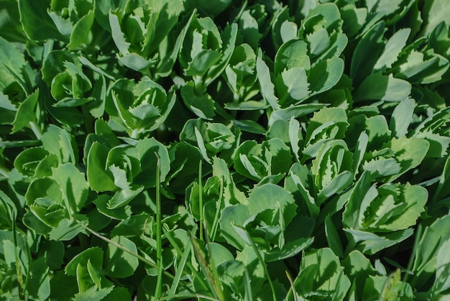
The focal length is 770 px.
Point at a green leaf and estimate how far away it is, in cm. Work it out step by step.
Pixel: (367, 53)
Opposite edges: (354, 82), (382, 21)
Size in pixels = √((382 - 354)² + (82 - 21)²) = 67 px
Actual size ≈ 5.9 cm
Depth = focal length × actual size / size in pixels = 770 × 5.9 / 67 = 67.8 cm
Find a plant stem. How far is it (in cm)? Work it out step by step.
Pixel: (125, 250)
Opposite edges: (75, 220), (174, 277)
Size in pixels = √((174 - 75)² + (277 - 220)²) = 114 px
Actual size ≈ 8.4 cm
Depth = focal length × actual size / size in pixels = 770 × 8.4 / 114 = 56.7 cm
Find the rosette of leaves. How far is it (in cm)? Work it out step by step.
Pixel: (204, 62)
Opposite edges: (195, 114), (211, 19)
Size in pixels = √((211 - 195)² + (114 - 19)²) = 96 px
Actual size ≈ 8.0 cm
Depth = focal length × actual size / size in pixels = 770 × 8.0 / 96 = 64.2 cm
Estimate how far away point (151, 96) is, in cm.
62.2
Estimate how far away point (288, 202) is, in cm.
57.2
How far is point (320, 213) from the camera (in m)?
0.62
